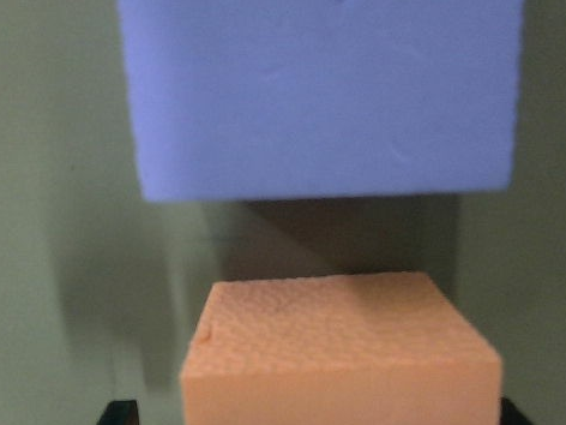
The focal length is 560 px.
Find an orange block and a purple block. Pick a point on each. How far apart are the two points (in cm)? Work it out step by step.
Orange block: at (341, 397), depth ≈ 10.5 cm
Purple block: at (324, 91), depth ≈ 8.6 cm
Difference in the image plane ≈ 5.1 cm
Depth difference = 10.5 - 8.6 = 1.9 cm
Straight-line distance = sqrt(difference in the image plane^2 + depth difference^2) = sqrt(5.1^2 + 1.9^2) = 5.4 cm
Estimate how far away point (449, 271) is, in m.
0.157
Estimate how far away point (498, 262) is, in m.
0.156
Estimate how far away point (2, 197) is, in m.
0.154
